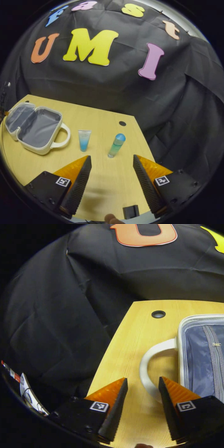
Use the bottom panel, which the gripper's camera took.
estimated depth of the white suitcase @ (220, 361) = 9 centimetres.
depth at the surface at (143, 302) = 42 centimetres.
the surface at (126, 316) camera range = 38 centimetres.
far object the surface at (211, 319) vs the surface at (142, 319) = The surface at (142, 319).
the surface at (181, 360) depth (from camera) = 13 centimetres.
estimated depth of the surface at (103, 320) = 62 centimetres.
